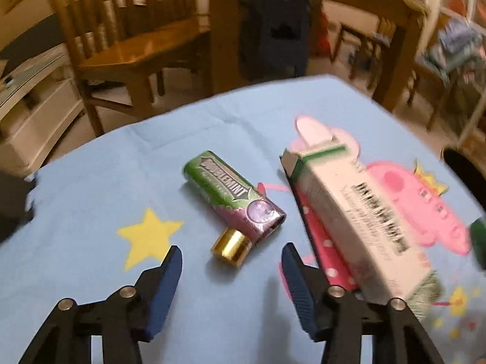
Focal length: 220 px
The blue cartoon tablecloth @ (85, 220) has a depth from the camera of 15.8 centimetres.
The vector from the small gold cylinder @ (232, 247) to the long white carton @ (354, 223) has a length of 7.8 centimetres.
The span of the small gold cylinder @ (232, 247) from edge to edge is 2.0 centimetres.
